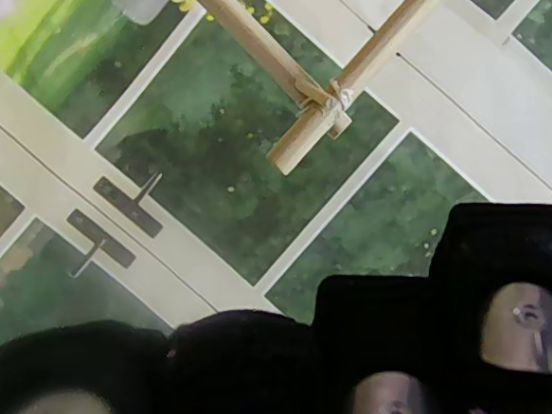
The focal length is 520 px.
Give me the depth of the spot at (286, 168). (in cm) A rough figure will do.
The depth is 28 centimetres.
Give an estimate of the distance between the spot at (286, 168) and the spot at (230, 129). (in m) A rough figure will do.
Roughly 0.24 metres in a straight line.
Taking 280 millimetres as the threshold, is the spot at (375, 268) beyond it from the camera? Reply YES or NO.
YES
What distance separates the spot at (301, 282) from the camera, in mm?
Somewhere near 508 millimetres.
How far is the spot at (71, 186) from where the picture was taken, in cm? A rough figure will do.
Roughly 54 centimetres.
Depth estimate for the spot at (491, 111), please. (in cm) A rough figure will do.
Close to 48 centimetres.
